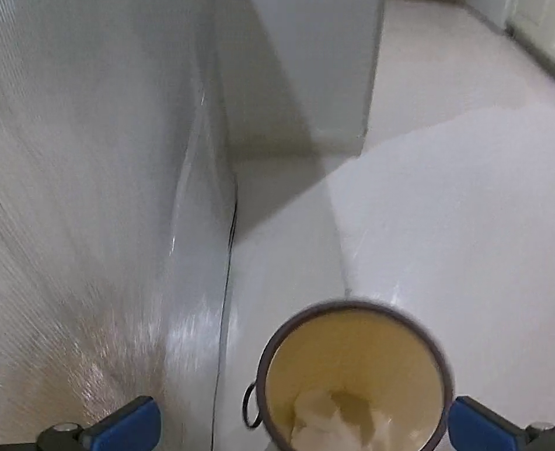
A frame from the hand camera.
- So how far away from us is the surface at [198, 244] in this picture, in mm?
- Roughly 638 mm
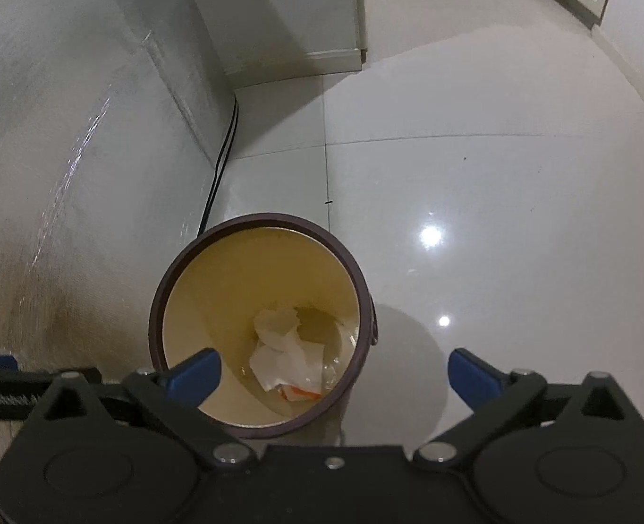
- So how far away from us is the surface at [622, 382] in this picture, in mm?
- Roughly 462 mm
